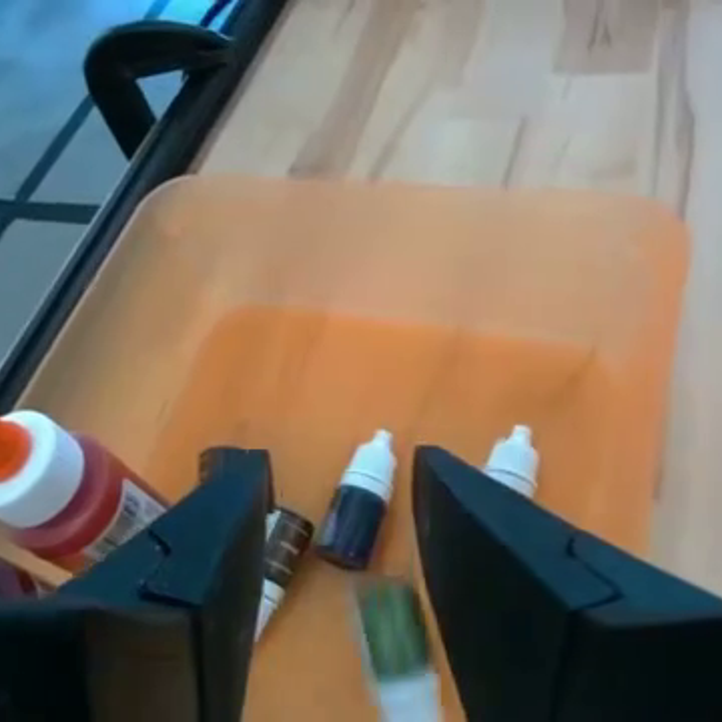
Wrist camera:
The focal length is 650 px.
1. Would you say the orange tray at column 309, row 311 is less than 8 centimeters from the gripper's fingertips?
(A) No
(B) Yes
(A)
